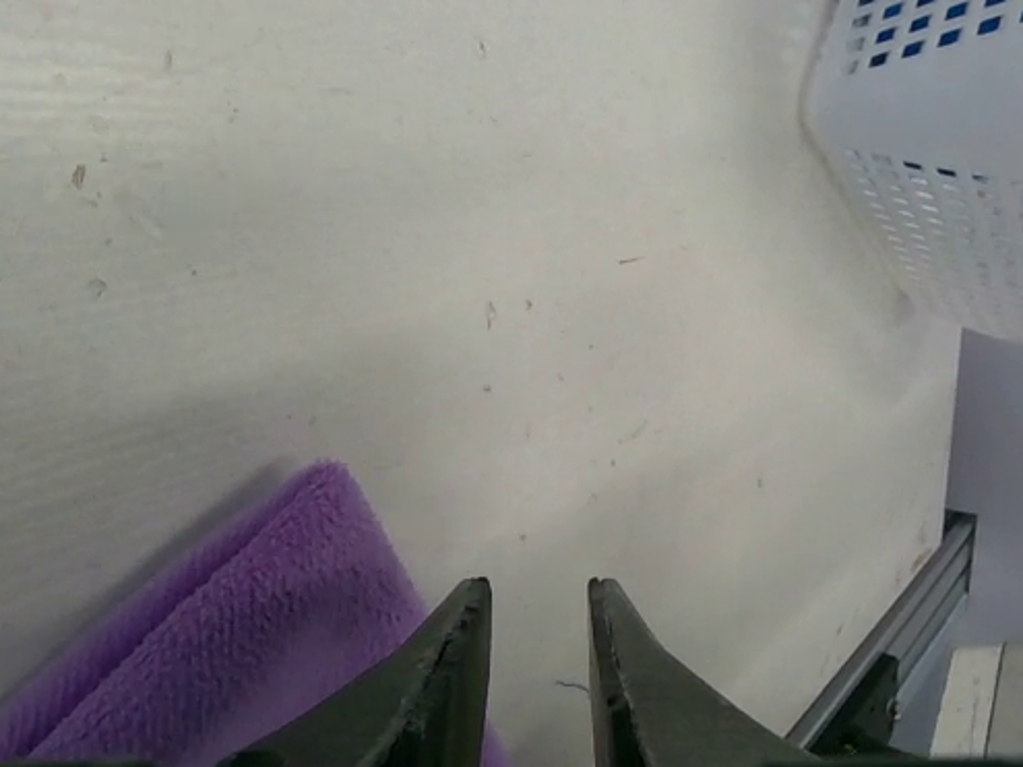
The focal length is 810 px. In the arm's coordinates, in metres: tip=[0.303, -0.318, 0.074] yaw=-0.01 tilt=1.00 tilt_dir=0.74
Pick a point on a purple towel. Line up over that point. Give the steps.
Purple towel: pixel (286, 606)
Going straight down, the gripper lands at: (359, 520)
Offset right in the picture ≈ -0.020 m
Offset up in the picture ≈ -0.014 m
Picture right, in the arm's axes = (cos(yaw), sin(yaw)) = (cos(-0.01), sin(-0.01)) = (1.000, -0.010)
Picture up, in the arm's axes = (-sin(yaw), cos(yaw)) = (0.010, 1.000)
Move = offset right * picture right + offset up * picture up = -0.020 * (1.000, -0.010) + (-0.014) * (0.010, 1.000) = (-0.020, -0.014) m
Goal = tip + move = (0.303, -0.318) + (-0.020, -0.014) = (0.283, -0.332) m
Distance to move = sqrt((-0.020)^2 + (-0.014)^2) = 0.024 m
Lined up to begin with (within 0.02 m)? 0.024 >= 0.02, so no
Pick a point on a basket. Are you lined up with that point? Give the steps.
Basket: pixel (993, 96)
Going straight down, the gripper lands at: (359, 520)
Offset right in the picture ≈ 0.198 m
Offset up in the picture ≈ 0.113 m
Picture right, in the arm's axes = (cos(yaw), sin(yaw)) = (cos(-0.01), sin(-0.01)) = (1.000, -0.010)
Picture up, in the arm's axes = (-sin(yaw), cos(yaw)) = (0.010, 1.000)
Move = offset right * picture right + offset up * picture up = 0.198 * (1.000, -0.010) + 0.113 * (0.010, 1.000) = (0.199, 0.111) m
Goal = tip + move = (0.303, -0.318) + (0.199, 0.111) = (0.502, -0.207) m
Distance to move = sqrt(0.199^2 + 0.111^2) = 0.228 m
Lined up (within 0.02 m)? 0.228 >= 0.02, so no
